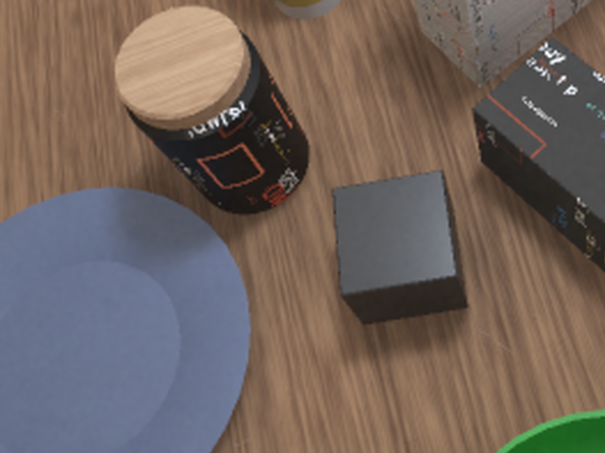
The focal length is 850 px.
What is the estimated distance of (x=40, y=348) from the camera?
1.829ft

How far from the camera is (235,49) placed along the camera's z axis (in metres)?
0.446

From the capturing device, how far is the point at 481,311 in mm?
494

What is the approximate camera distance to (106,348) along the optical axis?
0.546 m

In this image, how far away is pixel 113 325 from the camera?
21.65 inches

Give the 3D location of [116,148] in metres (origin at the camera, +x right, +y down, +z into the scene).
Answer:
(-0.123, -0.054, 0.603)

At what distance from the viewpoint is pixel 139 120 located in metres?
0.466

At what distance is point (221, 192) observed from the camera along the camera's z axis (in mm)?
520

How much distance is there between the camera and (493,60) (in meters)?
0.529

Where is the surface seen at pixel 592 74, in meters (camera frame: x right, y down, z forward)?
(0.161, -0.085, 0.450)

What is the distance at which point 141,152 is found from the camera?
0.596m
